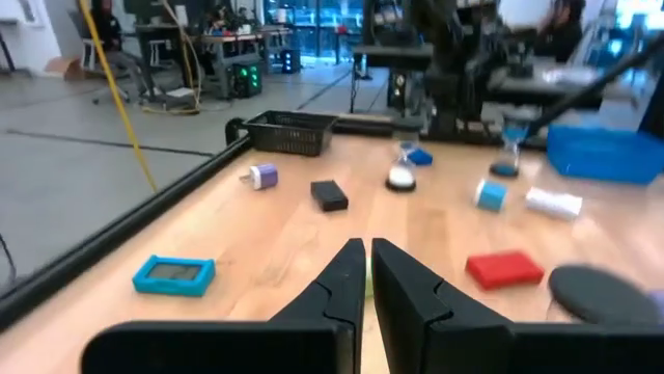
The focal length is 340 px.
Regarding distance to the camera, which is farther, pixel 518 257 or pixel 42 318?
pixel 518 257

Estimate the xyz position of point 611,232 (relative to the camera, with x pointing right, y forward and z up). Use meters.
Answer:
(0.335, 0.402, -0.050)

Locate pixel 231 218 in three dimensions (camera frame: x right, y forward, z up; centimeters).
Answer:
(-12.7, 41.4, -3.4)

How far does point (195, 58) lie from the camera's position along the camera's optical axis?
3975 millimetres

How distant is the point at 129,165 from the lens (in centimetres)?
247.1

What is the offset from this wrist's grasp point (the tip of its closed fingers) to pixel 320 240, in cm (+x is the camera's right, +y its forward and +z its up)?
(-2.6, 26.7, -3.7)

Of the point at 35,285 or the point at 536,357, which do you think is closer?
the point at 536,357

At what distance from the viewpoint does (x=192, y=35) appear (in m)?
3.801

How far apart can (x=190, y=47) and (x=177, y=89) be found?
0.513 m

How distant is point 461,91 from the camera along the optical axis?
0.640 meters

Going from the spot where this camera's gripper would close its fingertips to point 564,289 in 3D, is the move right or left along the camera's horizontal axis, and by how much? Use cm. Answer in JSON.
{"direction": "right", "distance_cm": 11.0}

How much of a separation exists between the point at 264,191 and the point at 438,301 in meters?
0.435

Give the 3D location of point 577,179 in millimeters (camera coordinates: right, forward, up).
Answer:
(393, 539, 19)

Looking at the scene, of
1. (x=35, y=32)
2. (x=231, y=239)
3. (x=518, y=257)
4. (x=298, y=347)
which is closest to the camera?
(x=298, y=347)

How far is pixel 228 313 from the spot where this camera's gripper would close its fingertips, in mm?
214

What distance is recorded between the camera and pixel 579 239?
0.387 meters

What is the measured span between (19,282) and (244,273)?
0.602ft

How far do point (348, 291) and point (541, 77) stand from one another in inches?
47.03

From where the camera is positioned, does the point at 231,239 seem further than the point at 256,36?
No

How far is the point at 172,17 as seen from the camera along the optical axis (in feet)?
11.568

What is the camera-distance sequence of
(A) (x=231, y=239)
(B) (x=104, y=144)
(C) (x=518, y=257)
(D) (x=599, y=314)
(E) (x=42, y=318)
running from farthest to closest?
(B) (x=104, y=144), (A) (x=231, y=239), (C) (x=518, y=257), (E) (x=42, y=318), (D) (x=599, y=314)

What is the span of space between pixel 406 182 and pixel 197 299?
31.4cm

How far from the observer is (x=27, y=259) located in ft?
4.925

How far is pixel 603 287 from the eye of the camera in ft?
0.573

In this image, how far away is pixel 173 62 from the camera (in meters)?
4.059

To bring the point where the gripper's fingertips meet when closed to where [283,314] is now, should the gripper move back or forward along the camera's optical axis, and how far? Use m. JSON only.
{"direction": "back", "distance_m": 0.048}

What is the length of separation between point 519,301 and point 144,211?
0.408 m
